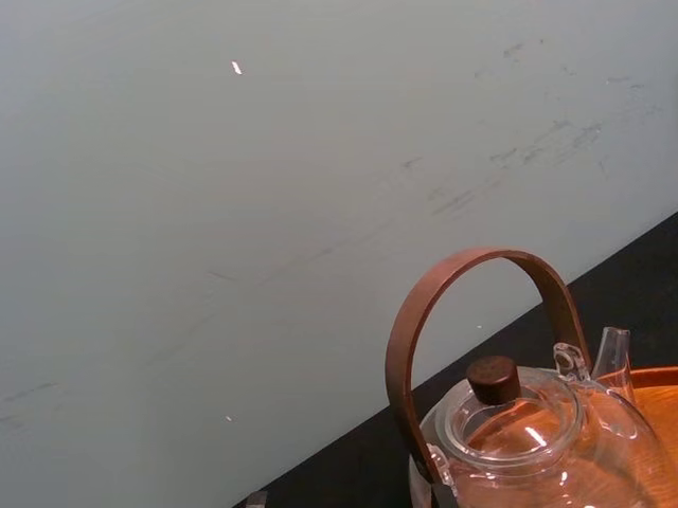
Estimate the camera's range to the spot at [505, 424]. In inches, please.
I'd say 8.1 inches.

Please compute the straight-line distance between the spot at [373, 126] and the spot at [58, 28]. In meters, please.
roughly 0.272 meters

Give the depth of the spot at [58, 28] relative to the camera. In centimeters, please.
Around 33.0 centimeters.

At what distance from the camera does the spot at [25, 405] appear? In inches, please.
It's roughly 14.7 inches from the lens.

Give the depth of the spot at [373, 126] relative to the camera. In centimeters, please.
It's about 40.9 centimeters away.

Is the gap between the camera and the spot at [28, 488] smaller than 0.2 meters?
no

